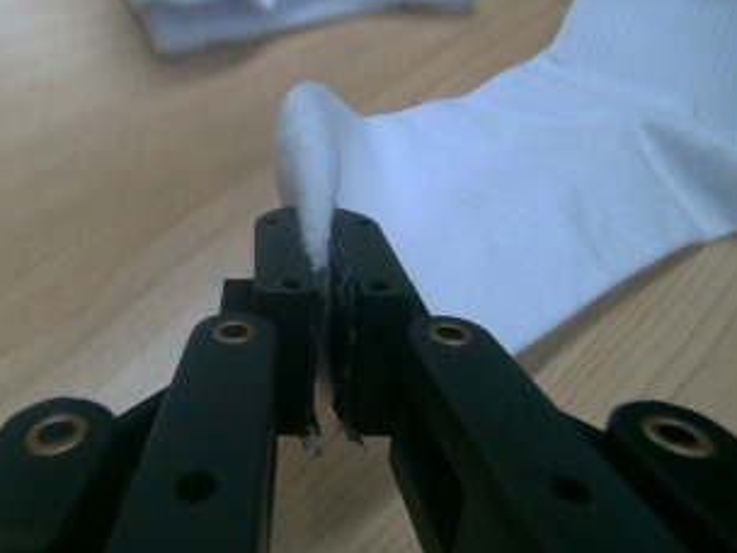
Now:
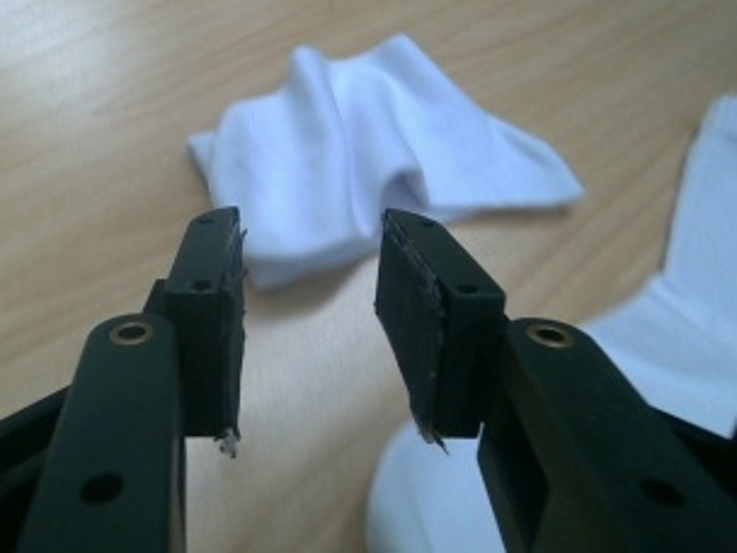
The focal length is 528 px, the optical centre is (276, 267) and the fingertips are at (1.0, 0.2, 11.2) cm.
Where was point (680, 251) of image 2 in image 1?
[567, 30]
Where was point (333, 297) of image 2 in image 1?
[236, 67]
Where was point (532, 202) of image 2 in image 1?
out of view
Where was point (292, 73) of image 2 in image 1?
out of view
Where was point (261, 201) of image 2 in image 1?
out of view
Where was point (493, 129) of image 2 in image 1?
out of view
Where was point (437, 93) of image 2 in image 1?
out of view
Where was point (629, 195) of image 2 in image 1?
[533, 2]
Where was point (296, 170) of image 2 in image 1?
out of view
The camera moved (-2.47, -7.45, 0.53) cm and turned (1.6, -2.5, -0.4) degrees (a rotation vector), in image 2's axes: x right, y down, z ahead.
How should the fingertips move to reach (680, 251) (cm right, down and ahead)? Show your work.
Match in image 1: (567, 30)
Lens distortion: small
Without the rotation = (567, 30) rotated by (-1.6, 2.5, 0.4) degrees = (596, 44)
Parallax in y = 44 − 251 = -207 px
Pixels from centre = 44 − 267 = -223 px
Depth = (focal length × move down − pixels from centre × move ahead) / parallax = (528 × (-7.45) − (-223) × 0.53) / (-207) = (-3933.6 − (-118.19)) / (-207) = -3815.41 / (-207) = 18.4 cm
Right of the camera = (x − centre x) × depth / focal length = (680 − 276) × 18.4 / 528 = 14.1 cm
Down from the camera = (y − centre y) × depth / focal length = (251 − 267) × 18.4 / 528 = -0.6 cm
Offset = (right, down, depth) − fingertips = (14.1, -0.6, 18.4) − (1.0, 0.2, 11.2) = (13.1, -0.8, 7.2) cm
Would closing now pinch that exact spot? no
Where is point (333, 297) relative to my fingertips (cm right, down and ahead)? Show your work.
Match in image 1: (236, 67)
Lens distortion: small
Without the rotation = (236, 67) rotated by (-1.6, 2.5, 0.4) degrees = (261, 84)
Parallax in y = 84 − 297 = -213 px
Pixels from centre = 84 − 267 = -183 px
Depth = (focal length × move down − pixels from centre × move ahead) / parallax = (528 × (-7.45) − (-183) × 0.53) / (-213) = (-3933.6 − (-96.99)) / (-213) = -3836.61 / (-213) = 18.0 cm
Right of the camera = (x − centre x) × depth / focal length = (333 − 276) × 18.0 / 528 = 1.9 cm
Down from the camera = (y − centre y) × depth / focal length = (297 − 267) × 18.0 / 528 = 1.0 cm
Offset = (right, down, depth) − fingertips = (1.9, 1.0, 18.0) − (1.0, 0.2, 11.2) = (0.9, 0.8, 6.8) cm
Would closing now pinch that exact spot? no
